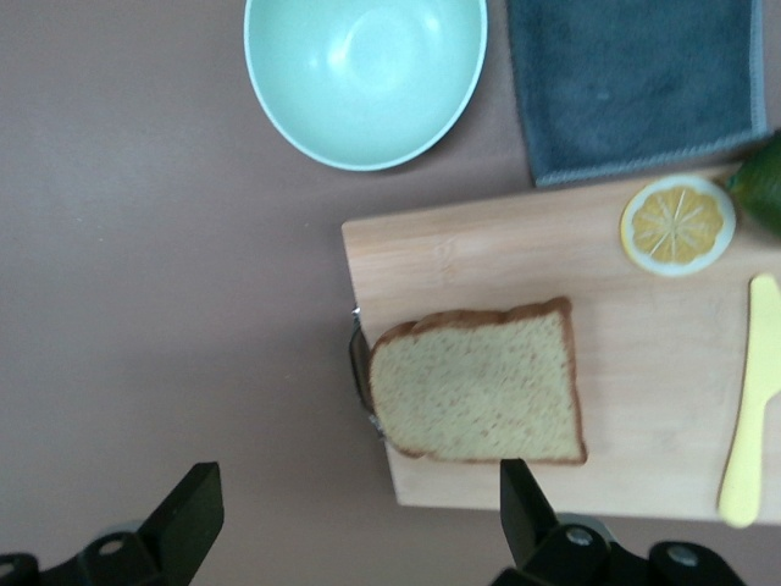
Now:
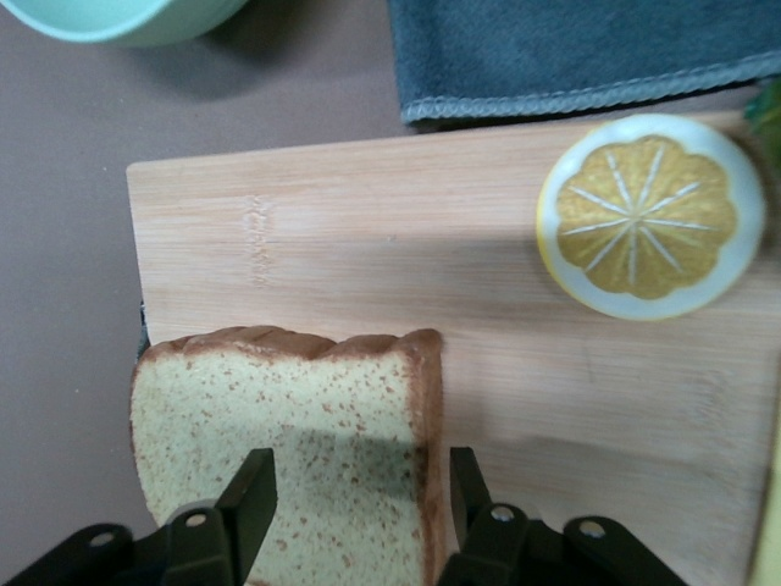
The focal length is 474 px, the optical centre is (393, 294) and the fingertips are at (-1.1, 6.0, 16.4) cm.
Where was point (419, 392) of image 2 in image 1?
[568, 331]
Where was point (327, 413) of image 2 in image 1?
[512, 352]
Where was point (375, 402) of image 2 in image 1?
[542, 341]
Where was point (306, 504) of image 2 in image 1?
[501, 406]
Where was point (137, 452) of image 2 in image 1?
[375, 401]
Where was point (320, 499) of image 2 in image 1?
[509, 402]
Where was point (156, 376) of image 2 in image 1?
[390, 352]
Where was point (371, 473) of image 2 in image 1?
[541, 380]
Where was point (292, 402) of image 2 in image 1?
[489, 350]
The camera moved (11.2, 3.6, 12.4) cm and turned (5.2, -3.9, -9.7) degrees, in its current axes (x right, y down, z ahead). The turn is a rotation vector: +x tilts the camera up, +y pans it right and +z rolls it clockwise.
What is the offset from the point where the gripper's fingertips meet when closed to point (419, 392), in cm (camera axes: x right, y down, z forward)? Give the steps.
In image 1: (568, 331)
Lens distortion: small
Corrected for the turn = (568, 331) rotated by (-5.2, 3.9, 9.7) degrees = (595, 409)
Shift in x = 595 - 419 = 176 px
Pixels from centre = 595 - 393 = 202 px
Depth = (focal length × move right - pixels from centre × move ahead) / shift = (474 × 11.2 - 202 × 12.4) / 176 = (5308.8 - 2504.8) / 176 = 2804 / 176 = 15.9 cm
Right of the camera = (x - centre x) × depth / focal length = (419 - 393) × 15.9 / 474 = 0.9 cm
Down from the camera = (y - centre y) × depth / focal length = (392 - 294) × 15.9 / 474 = 3.3 cm
From the fingertips = (right, down, depth) - fingertips = (0.9, 3.3, 15.9) - (-1.1, 6.0, 16.4) = (2.0, -2.7, -0.5) cm
Between the fingers? no
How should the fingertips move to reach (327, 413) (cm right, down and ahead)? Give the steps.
In image 1: (512, 352)
Lens distortion: small
Corrected for the turn = (512, 352) rotated by (-5.2, 3.9, 9.7) degrees = (534, 421)
Shift in x = 534 - 327 = 207 px
Pixels from centre = 534 - 393 = 141 px
Depth = (focal length × move right - pixels from centre × move ahead) / shift = (474 × 11.2 - 141 × 12.4) / 207 = (5308.8 - 1748.4) / 207 = 3560.4 / 207 = 17.2 cm
Right of the camera = (x - centre x) × depth / focal length = (327 - 393) × 17.2 / 474 = -2.4 cm
Down from the camera = (y - centre y) × depth / focal length = (413 - 294) × 17.2 / 474 = 4.3 cm
From the fingertips = (right, down, depth) - fingertips = (-2.4, 4.3, 17.2) - (-1.1, 6.0, 16.4) = (-1.3, -1.7, 0.8) cm
Between the fingers? maybe
